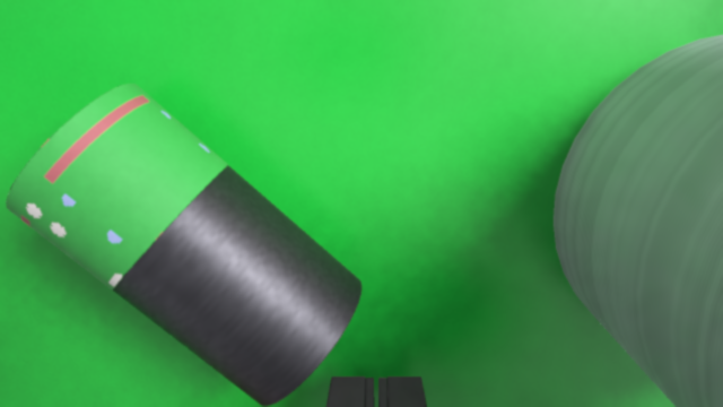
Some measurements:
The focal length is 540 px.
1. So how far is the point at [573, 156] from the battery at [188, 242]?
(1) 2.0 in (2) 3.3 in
(2)
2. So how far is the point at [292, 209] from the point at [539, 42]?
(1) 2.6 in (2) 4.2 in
(1)
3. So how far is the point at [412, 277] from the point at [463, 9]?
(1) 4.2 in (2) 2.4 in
(2)
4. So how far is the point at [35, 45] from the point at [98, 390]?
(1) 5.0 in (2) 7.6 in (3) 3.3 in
(3)
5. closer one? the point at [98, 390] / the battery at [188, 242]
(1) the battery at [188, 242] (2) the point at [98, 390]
(1)
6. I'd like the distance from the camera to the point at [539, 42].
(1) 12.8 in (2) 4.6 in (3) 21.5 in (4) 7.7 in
(2)
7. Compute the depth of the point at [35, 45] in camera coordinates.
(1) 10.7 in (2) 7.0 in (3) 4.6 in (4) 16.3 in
(3)
